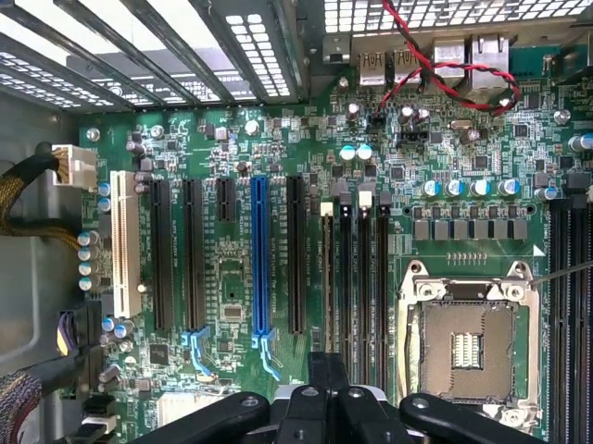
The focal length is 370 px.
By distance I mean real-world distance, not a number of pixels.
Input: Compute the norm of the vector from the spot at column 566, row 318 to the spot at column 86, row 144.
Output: 29.9 centimetres.
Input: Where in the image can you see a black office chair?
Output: I don't see any black office chair in this image.
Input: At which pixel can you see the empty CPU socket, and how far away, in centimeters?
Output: column 465, row 347, 20.6 centimetres
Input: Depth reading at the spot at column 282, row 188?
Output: 21.5 centimetres.
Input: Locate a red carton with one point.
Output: This image doesn't seem to have a red carton in it.
